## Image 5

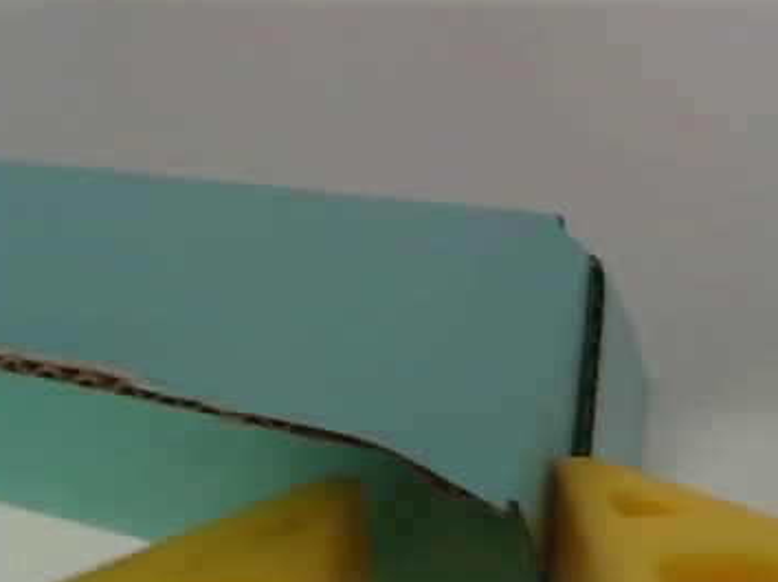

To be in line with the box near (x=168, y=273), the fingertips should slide 3.3 centimetres to the left.
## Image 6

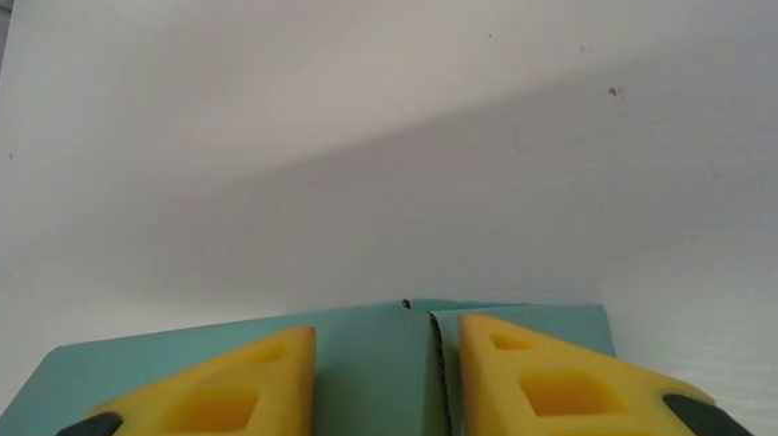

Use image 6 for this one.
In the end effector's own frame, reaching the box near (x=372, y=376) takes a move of 0.1 centimetres to the left, 0.1 centimetres down and 0.6 centimetres back.
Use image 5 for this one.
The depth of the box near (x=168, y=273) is 10.1 centimetres.
